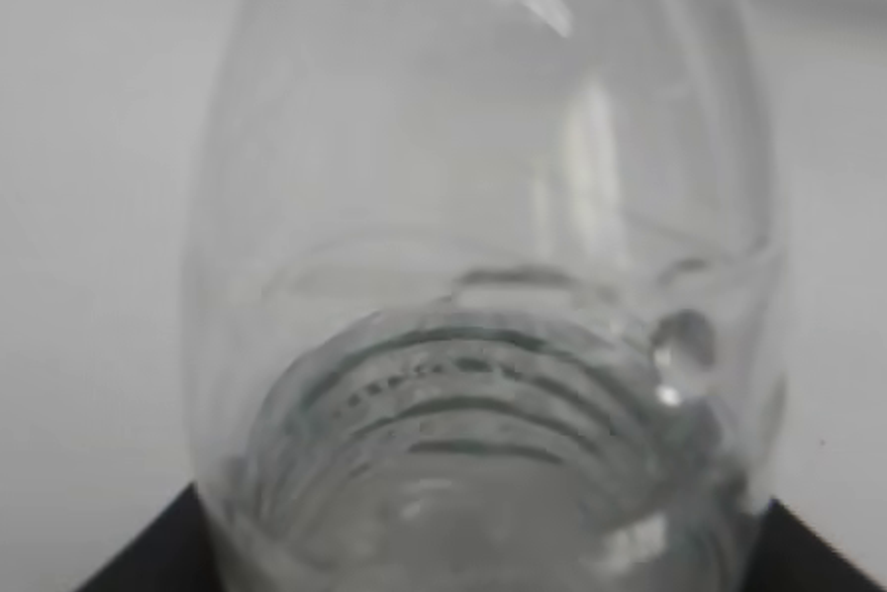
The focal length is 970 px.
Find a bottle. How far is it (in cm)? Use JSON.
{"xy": [482, 297], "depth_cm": 25.0}
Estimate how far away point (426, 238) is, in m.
0.270
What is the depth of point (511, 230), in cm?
27.3
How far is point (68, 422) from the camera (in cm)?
21.7
